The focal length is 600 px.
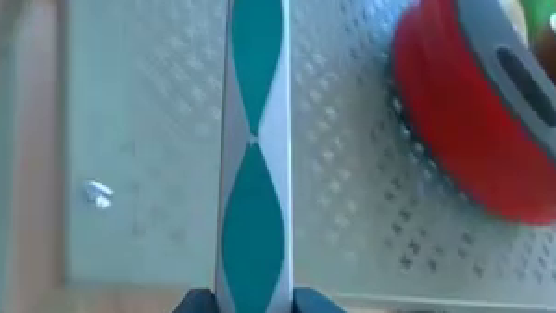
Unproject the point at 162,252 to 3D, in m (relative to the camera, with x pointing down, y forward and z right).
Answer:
(0.032, 0.193, -0.038)

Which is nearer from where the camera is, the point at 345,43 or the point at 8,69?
the point at 345,43

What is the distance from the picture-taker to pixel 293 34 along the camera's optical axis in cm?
29.1

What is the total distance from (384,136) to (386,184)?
2.8 centimetres

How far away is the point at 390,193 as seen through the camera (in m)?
0.277

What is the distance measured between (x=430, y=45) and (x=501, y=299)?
12.3 centimetres

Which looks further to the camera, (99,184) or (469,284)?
(469,284)

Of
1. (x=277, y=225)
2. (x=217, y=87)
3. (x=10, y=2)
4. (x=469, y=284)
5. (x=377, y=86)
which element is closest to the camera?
(x=277, y=225)

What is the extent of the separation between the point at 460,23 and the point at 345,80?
8.1cm

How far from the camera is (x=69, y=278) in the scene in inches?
6.74

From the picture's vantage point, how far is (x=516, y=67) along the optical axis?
0.227m

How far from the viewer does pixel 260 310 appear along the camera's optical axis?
94 millimetres

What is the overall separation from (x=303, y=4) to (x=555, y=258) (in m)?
0.190

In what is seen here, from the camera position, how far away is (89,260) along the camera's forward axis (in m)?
0.177

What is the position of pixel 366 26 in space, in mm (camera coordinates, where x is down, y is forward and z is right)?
(-67, 329, 45)

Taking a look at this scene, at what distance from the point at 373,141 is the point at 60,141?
0.148 metres

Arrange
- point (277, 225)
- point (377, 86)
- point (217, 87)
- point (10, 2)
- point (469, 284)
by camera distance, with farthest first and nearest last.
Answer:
point (10, 2) > point (377, 86) > point (469, 284) > point (217, 87) > point (277, 225)

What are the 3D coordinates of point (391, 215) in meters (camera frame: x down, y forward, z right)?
(0.026, 0.270, 0.049)

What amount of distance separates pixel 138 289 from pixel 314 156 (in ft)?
0.343

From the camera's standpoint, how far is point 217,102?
24.1 cm

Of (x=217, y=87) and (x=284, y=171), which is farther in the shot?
(x=217, y=87)

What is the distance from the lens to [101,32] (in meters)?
0.223

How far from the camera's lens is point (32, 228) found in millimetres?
328
